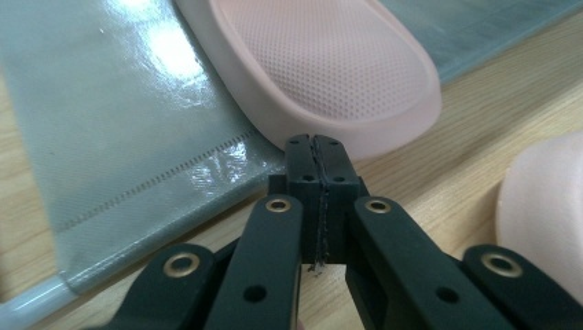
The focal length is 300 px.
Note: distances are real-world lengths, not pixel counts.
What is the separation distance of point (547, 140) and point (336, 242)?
0.103m

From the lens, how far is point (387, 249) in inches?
2.41

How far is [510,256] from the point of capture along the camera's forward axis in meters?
0.062

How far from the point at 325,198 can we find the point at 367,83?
0.063 meters

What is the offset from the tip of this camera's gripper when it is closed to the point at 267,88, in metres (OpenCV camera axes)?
(-0.019, -0.032, 0.007)

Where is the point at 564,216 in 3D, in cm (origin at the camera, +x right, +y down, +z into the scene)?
(8.6, 1.6, 9.3)

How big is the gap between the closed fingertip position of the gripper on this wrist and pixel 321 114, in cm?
2.2

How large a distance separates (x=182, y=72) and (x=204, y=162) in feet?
0.200

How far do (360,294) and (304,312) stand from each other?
0.149 feet

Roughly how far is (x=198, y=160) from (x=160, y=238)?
3.8cm

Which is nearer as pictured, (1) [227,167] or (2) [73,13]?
(1) [227,167]

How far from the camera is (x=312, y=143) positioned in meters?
0.111

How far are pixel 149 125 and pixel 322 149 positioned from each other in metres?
0.094

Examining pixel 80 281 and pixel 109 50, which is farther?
pixel 109 50

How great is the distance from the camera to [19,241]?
11.7 cm

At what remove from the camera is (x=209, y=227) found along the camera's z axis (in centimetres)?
12.6

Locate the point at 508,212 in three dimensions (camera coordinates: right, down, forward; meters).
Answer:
(0.079, 0.017, 0.108)

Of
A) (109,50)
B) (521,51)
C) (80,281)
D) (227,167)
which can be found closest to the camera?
(80,281)

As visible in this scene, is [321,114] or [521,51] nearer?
[321,114]

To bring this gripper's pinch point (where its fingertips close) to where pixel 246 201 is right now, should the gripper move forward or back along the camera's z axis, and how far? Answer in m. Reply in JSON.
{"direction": "forward", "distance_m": 0.021}

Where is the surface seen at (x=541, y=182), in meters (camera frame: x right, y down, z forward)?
(0.087, 0.006, 0.103)

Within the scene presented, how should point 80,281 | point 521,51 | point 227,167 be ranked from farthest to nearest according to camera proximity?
point 521,51 > point 227,167 > point 80,281

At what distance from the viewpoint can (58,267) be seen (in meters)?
0.110

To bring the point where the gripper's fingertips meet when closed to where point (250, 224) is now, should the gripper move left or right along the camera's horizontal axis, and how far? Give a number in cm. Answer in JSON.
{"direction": "left", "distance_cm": 1.9}

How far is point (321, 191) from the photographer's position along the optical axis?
8.3cm

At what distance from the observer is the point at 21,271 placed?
0.363ft

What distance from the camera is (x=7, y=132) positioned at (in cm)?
14.1
